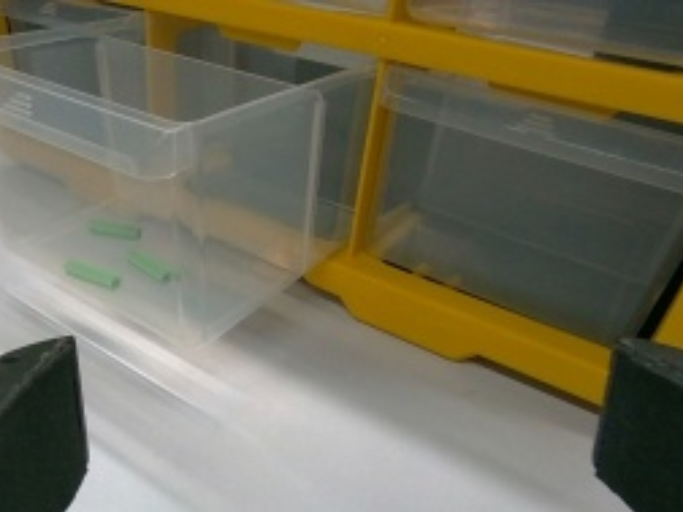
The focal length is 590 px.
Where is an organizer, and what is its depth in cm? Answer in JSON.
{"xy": [424, 299], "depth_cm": 24.0}
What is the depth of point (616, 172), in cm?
18.1
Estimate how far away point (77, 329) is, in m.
0.244
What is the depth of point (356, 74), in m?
0.211
